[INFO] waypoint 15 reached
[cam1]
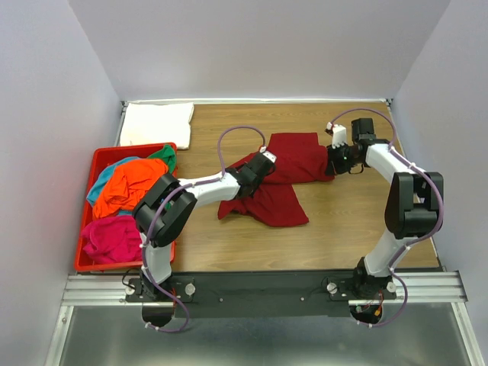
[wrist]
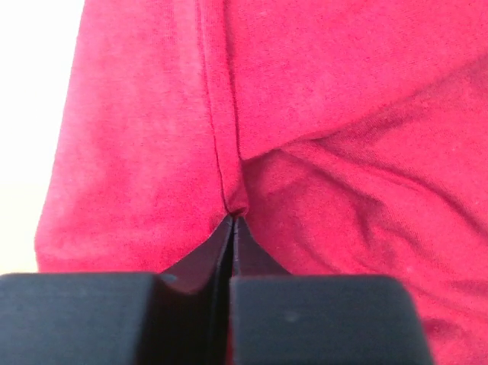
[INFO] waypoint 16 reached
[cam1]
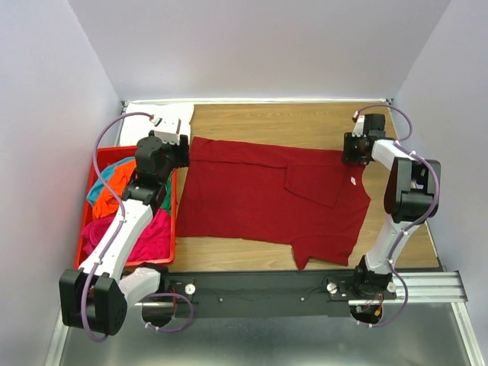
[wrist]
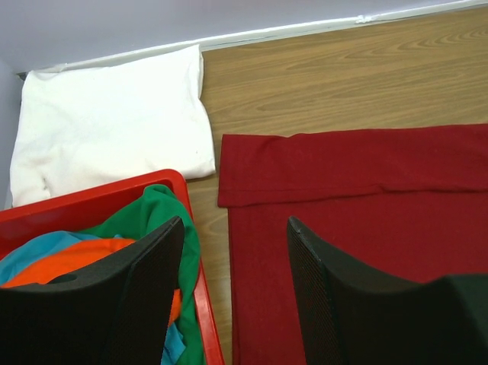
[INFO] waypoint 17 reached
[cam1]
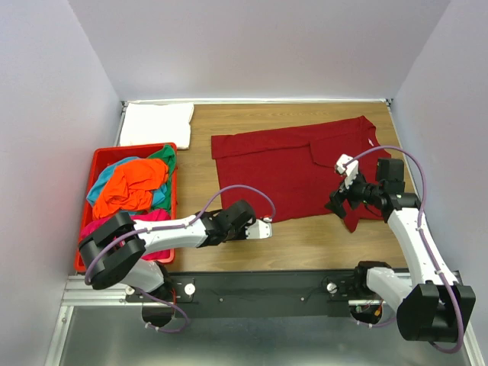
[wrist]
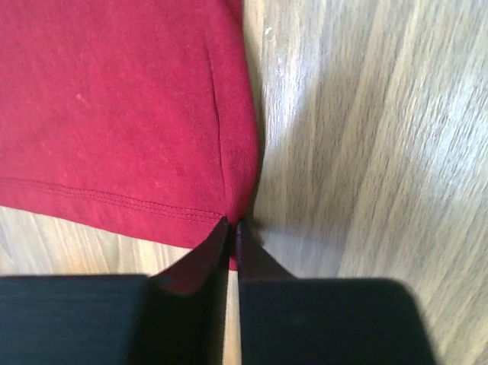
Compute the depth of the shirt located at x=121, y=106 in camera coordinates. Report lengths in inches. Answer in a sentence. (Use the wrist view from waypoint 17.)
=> The camera is separated from the shirt located at x=121, y=106 by 6.0 in.
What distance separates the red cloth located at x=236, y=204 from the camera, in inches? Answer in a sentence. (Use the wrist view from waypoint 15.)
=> The red cloth located at x=236, y=204 has a depth from the camera of 5.4 in.
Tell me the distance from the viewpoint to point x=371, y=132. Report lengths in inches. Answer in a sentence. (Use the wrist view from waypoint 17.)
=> The depth of point x=371, y=132 is 4.4 in.
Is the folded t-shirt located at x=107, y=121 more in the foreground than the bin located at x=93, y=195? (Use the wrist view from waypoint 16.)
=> No.
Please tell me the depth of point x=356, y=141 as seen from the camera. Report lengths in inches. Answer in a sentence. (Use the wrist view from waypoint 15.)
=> From the lens, point x=356, y=141 is about 5.1 in away.
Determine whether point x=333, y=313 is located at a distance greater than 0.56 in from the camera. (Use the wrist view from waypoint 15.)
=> Yes.
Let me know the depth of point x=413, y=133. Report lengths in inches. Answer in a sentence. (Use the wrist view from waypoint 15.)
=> The distance from the camera to point x=413, y=133 is 4.9 in.
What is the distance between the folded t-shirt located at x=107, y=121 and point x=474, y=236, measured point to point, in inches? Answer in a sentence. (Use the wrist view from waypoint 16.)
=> The distance separating the folded t-shirt located at x=107, y=121 and point x=474, y=236 is roughly 19.6 in.
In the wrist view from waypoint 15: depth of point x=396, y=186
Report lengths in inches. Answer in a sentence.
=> Looking through the camera, point x=396, y=186 is about 5.1 in away.
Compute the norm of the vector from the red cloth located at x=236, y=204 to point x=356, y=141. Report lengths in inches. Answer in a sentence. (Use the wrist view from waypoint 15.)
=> The red cloth located at x=236, y=204 and point x=356, y=141 sit about 2.4 in from each other.
